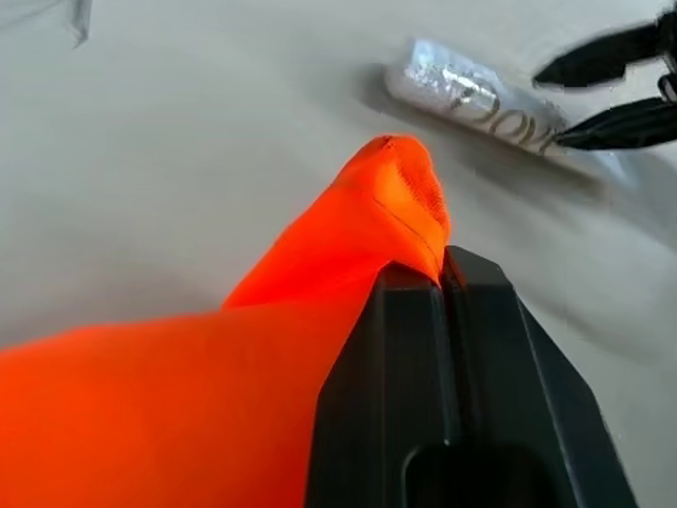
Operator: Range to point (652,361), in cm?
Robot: About 25.5 cm.
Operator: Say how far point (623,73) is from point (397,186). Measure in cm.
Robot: Around 25.5 cm.
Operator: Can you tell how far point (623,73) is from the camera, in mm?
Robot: Close to 289 mm.
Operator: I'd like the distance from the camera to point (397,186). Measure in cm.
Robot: It's 9.8 cm away.
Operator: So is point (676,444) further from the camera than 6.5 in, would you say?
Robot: yes
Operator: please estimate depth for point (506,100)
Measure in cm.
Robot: Approximately 29.0 cm.
